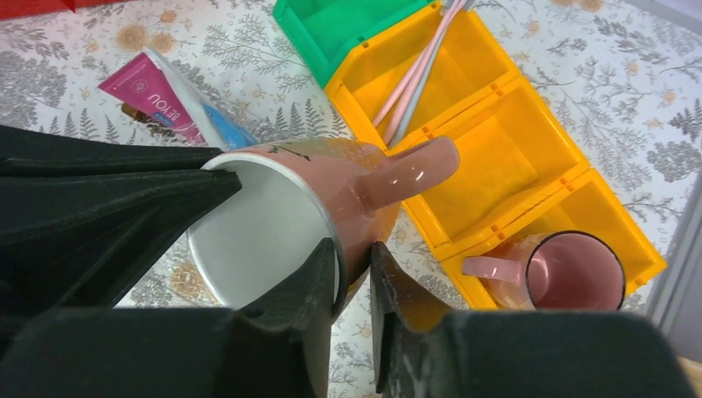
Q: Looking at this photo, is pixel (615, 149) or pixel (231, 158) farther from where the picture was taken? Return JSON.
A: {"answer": "pixel (615, 149)"}
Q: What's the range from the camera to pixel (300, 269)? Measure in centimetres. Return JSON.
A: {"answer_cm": 10.6}
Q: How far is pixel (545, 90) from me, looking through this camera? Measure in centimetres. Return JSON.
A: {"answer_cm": 45.8}
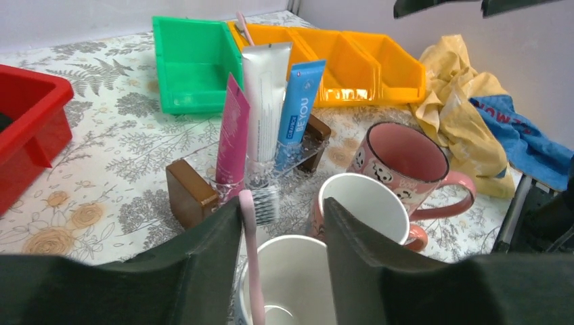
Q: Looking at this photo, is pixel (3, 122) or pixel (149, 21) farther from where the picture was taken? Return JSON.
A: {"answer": "pixel (149, 21)"}
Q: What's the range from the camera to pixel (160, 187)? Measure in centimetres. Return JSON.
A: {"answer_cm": 34.1}
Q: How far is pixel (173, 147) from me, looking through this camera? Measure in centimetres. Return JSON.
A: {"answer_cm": 38.9}
